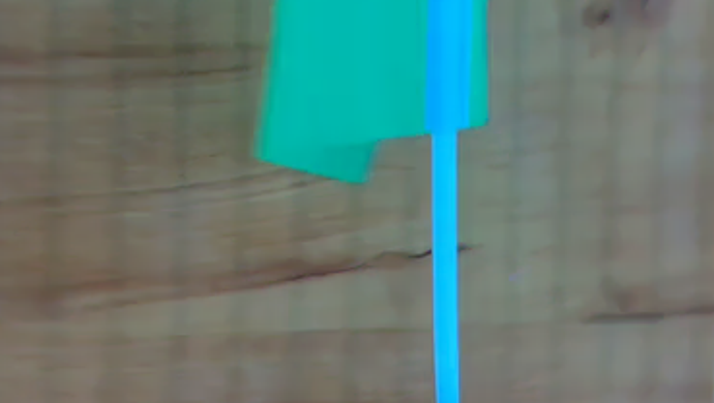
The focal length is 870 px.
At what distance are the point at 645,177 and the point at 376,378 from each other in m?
0.26

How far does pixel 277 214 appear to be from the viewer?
630 millimetres

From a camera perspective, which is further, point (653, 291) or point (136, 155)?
point (653, 291)

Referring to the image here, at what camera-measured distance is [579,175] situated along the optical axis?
0.66 m

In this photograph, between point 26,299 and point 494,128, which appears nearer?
point 26,299

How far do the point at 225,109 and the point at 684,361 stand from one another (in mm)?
406

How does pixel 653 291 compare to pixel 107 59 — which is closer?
pixel 107 59

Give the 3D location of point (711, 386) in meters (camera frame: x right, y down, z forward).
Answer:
(0.286, 0.150, 0.683)

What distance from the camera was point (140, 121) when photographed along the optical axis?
2.018 feet

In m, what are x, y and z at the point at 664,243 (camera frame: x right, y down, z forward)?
(0.243, 0.033, 0.671)

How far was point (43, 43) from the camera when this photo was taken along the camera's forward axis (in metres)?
0.60

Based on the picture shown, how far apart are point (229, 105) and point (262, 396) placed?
206 millimetres

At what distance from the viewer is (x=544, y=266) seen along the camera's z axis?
659 millimetres

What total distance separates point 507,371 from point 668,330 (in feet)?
0.45

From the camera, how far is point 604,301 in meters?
0.67

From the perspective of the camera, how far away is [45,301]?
24.04 inches

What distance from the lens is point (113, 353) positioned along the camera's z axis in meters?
0.62

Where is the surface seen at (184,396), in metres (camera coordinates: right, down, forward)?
(-0.119, 0.135, 0.625)

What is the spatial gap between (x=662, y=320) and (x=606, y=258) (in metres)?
0.07

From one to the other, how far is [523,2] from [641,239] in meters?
0.20

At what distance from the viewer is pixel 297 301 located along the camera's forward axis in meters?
0.63
